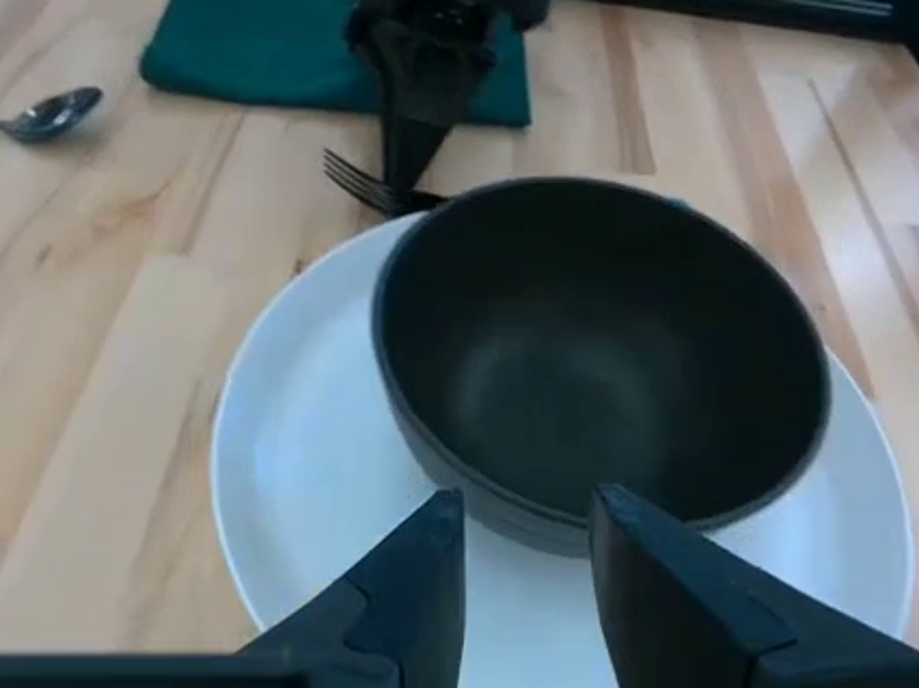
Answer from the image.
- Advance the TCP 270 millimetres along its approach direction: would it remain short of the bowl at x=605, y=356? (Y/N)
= N
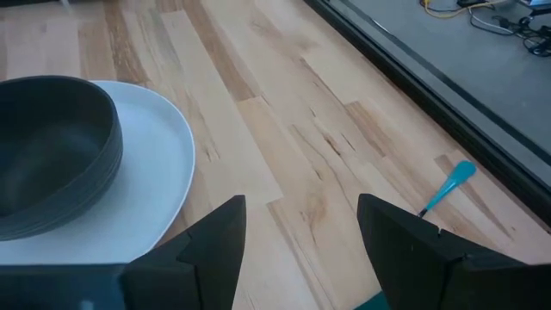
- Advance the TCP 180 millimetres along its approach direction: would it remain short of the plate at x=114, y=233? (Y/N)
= N
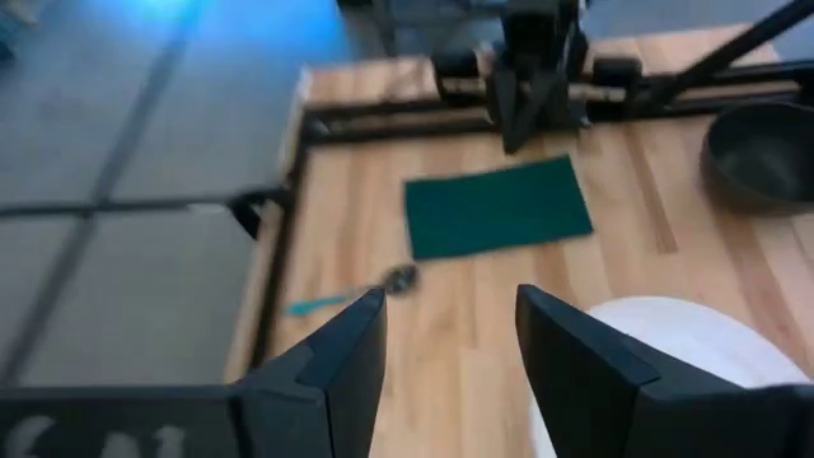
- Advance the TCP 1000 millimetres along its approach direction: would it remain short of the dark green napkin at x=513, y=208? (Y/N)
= N
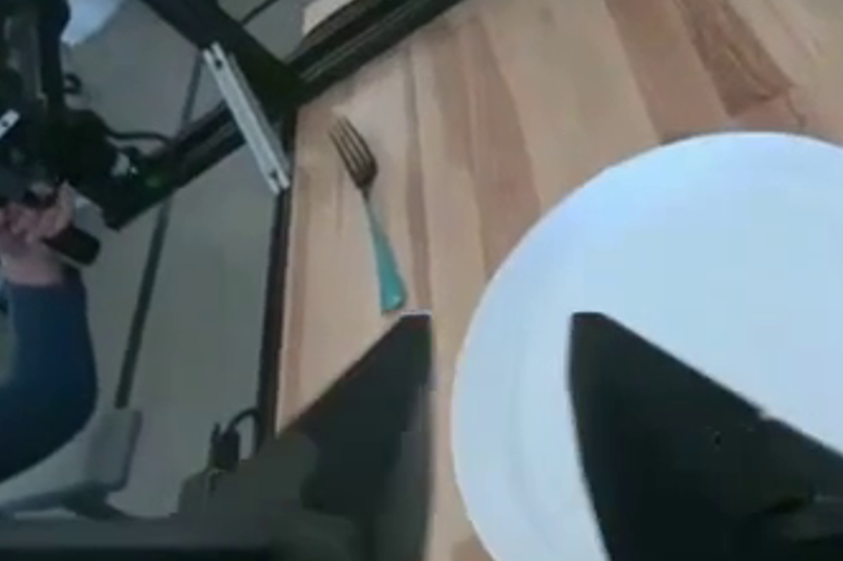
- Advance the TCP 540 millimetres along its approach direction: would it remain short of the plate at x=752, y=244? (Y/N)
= N
